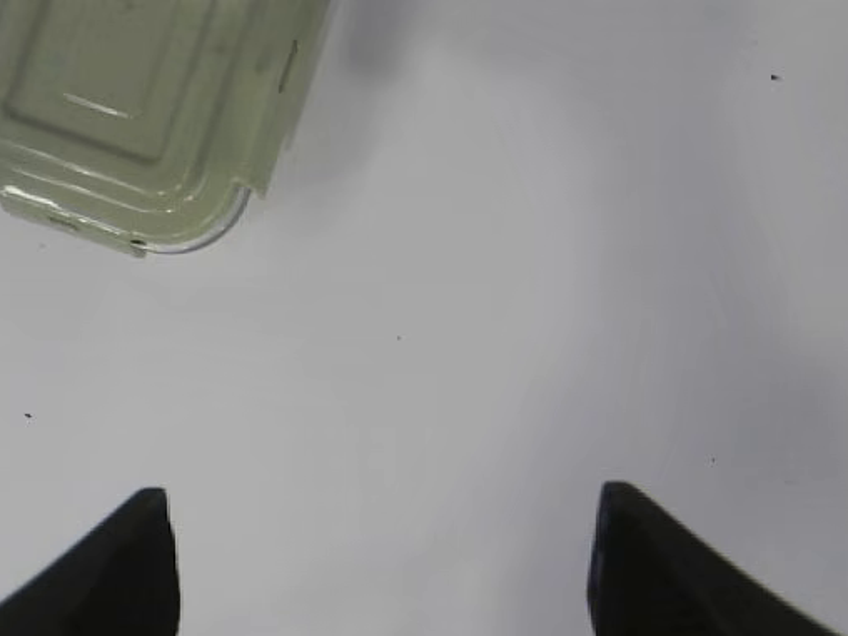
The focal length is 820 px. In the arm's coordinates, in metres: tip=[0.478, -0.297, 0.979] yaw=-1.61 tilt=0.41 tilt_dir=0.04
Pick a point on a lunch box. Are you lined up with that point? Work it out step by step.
Lunch box: pixel (126, 116)
Spot straight below the gripper: (388, 428)
Gap right in the image ≈ -0.082 m
Gap up in the image ≈ 0.104 m
Image right, in the arm's axes = (cos(yaw), sin(yaw)) = (cos(-1.61), sin(-1.61)) = (-0.039, -0.999)
Image up, in the arm's axes = (-sin(yaw), cos(yaw)) = (0.999, -0.039)
Move = gap right * image right + gap up * image up = -0.082 * (-0.039, -0.999) + 0.104 * (0.999, -0.039) = (0.107, 0.078) m
Target = tip + move = (0.478, -0.297) + (0.107, 0.078) = (0.585, -0.219) m
Length of the move = sqrt(0.107^2 + 0.078^2) = 0.132 m
Lined up (within 0.02 m)? 0.132 >= 0.02, so no
